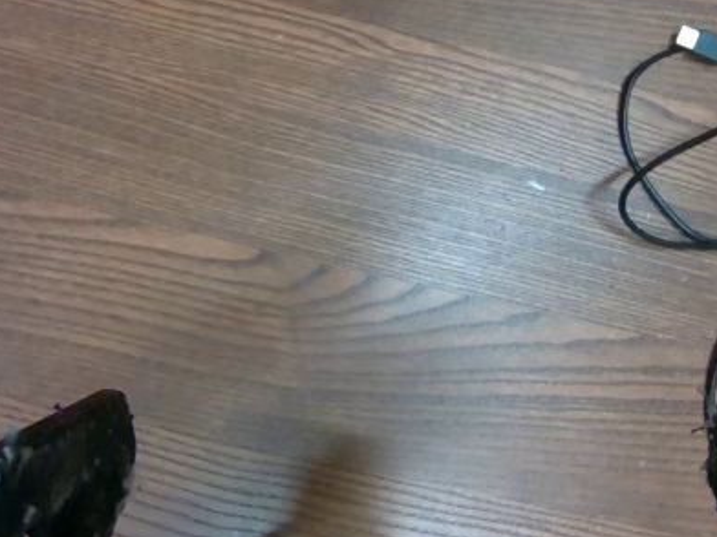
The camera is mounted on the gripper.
Q: The plug at [710, 46] sideways from the fingers: how far?
A) left 7.5in
B) right 7.5in
A: B)
Q: Teleop check — nudging the hand 19in forward, would it still be short of the plug at [710, 46]?
A) No
B) Yes
A: A)
